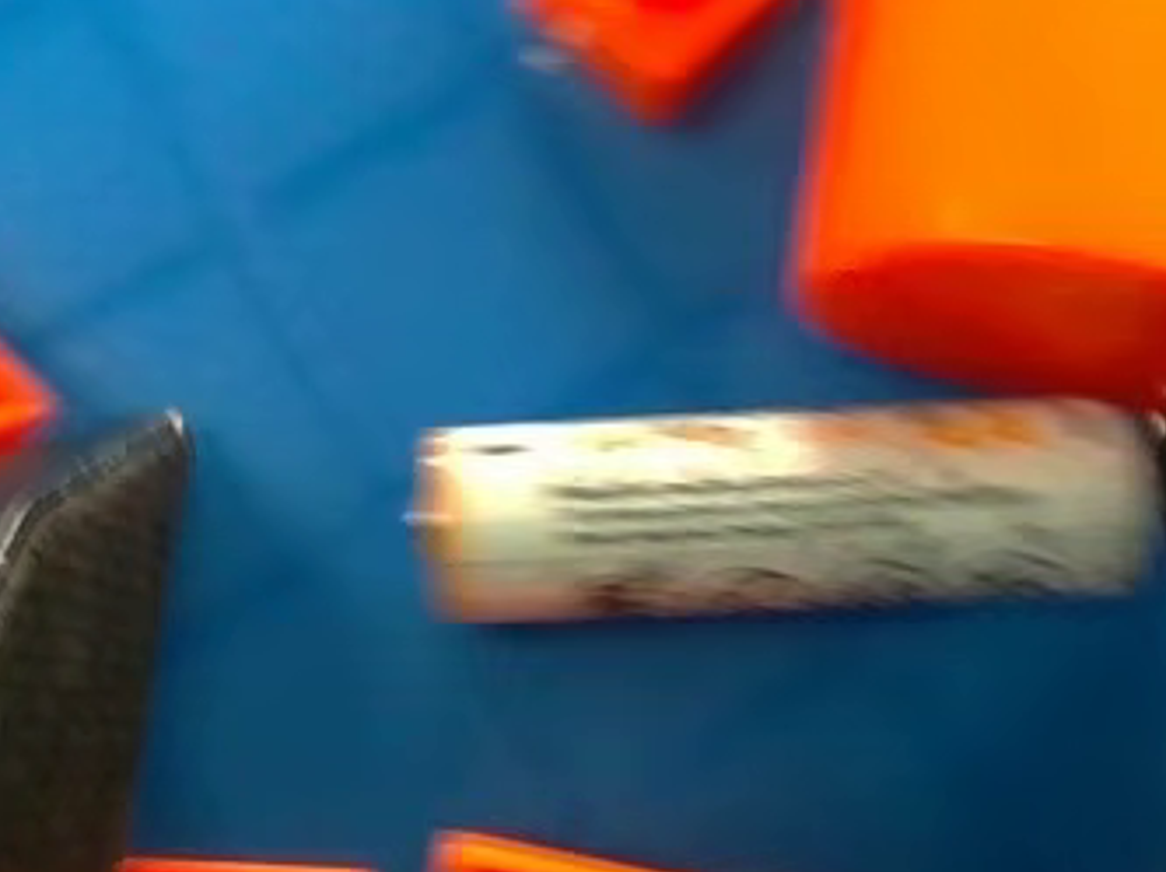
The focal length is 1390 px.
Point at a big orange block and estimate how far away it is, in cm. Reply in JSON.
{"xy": [1146, 82], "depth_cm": 8.2}
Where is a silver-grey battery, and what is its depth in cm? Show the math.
Location: (786, 513)
Opposite edges: (418, 528), (1156, 494)
Apparent span = √((1156 - 418)² + (528 - 494)²) = 739 px
True span ≈ 5.2 cm
Depth = focal length × true span / apparent span = 1390 × 5.2 / 739 = 9.8 cm
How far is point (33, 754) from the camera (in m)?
0.071
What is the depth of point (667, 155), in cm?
11.2
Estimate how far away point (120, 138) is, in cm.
11.5
